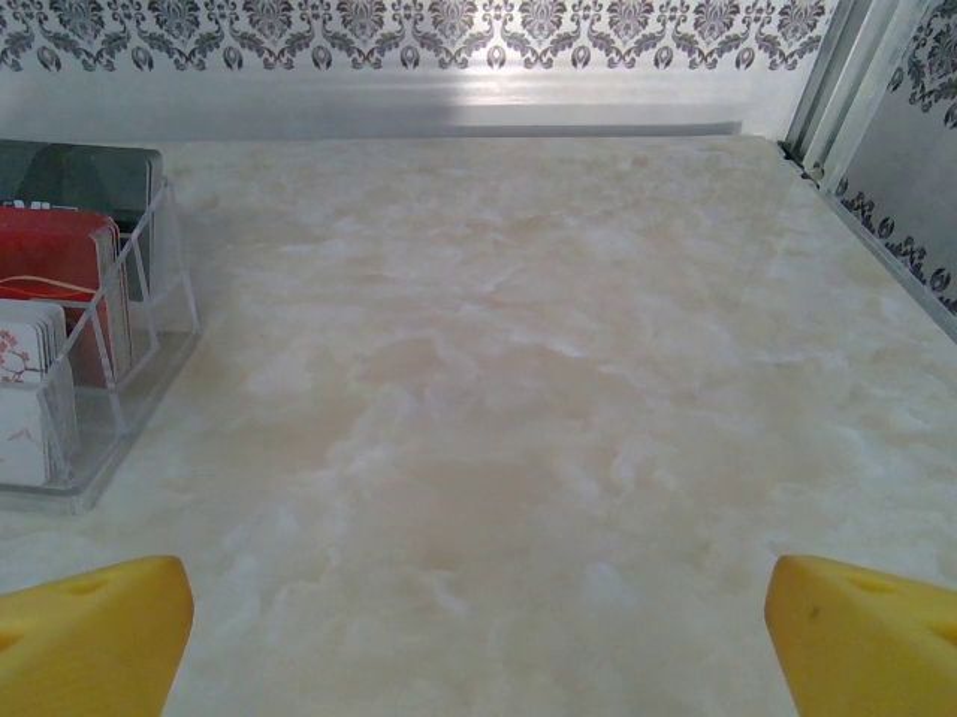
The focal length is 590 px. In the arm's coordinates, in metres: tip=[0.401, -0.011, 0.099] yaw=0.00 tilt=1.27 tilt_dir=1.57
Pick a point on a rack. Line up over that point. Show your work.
Rack: at (142, 381)
Where the gripper would land: below the image
Gap right in the image ≈ -0.132 m
Gap up in the image ≈ 0.120 m
Image right, in the arm's axes = (cos(yaw), sin(yaw)) = (cos(0.00), sin(0.00)) = (1.000, 0.000)
Image up, in the arm's axes = (-sin(yaw), cos(yaw)) = (0.000, 1.000)
Move = gap right × image right + gap up × image up = -0.132 × (1.000, 0.000) + 0.120 × (0.000, 1.000) = (-0.132, 0.120) m
New position = tip + move = (0.401, -0.011) + (-0.132, 0.120) = (0.269, 0.109) m
Length of the move = √((-0.132)² + 0.120²) = 0.178 m
Already lined up (within 0.02 m)? 0.178 ≥ 0.02, so no
